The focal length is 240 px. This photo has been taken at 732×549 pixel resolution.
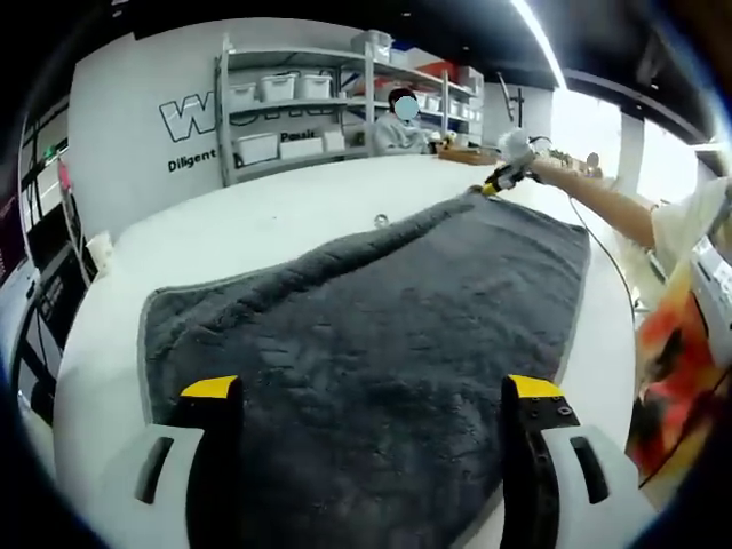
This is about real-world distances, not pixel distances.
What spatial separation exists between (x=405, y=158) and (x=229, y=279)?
3.935ft

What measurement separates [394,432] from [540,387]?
0.283 feet

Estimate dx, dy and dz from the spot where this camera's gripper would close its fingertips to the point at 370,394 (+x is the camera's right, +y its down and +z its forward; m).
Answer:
(0.002, 0.028, 0.022)

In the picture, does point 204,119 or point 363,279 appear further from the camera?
point 204,119

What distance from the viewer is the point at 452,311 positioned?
0.693 feet

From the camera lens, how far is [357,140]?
2.715 m

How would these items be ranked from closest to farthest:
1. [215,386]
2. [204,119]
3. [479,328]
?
[215,386], [479,328], [204,119]

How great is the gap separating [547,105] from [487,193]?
17.995 ft

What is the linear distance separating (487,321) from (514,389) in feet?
0.380

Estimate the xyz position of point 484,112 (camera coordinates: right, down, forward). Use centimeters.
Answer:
(257.3, -365.1, 417.5)

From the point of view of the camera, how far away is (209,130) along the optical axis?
172.9cm

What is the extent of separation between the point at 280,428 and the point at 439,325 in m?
0.147

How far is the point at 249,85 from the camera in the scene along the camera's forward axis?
1.449m

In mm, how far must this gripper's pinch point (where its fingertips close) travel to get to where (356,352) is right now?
54

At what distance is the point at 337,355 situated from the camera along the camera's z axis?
0.575ft

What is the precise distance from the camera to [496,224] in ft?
1.261

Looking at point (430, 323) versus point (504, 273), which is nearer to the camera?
point (430, 323)

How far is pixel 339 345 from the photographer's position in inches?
7.21

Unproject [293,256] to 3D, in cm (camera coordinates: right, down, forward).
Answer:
(-10.2, -2.3, 30.9)

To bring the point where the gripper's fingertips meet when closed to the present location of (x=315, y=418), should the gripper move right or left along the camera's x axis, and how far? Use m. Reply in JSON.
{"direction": "left", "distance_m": 0.032}

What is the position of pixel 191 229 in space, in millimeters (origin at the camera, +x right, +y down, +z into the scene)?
(-409, -102, 439)

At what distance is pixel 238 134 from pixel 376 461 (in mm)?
2789

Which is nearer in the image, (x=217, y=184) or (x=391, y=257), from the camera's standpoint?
(x=391, y=257)

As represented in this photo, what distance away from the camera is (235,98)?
4.725 feet

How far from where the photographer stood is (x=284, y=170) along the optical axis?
232.6 cm

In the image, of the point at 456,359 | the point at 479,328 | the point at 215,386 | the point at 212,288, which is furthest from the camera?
the point at 212,288

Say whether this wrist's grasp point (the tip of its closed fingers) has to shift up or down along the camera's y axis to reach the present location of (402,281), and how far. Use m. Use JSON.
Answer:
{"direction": "up", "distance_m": 0.042}
